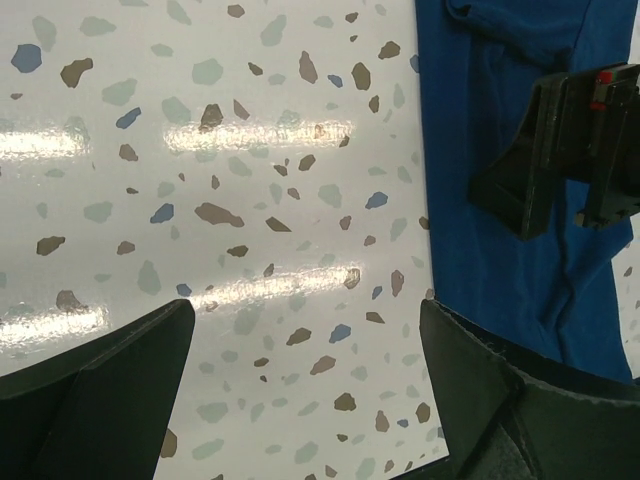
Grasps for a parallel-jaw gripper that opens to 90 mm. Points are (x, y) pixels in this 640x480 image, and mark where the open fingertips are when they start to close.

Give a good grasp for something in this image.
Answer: [[523, 349], [535, 320]]

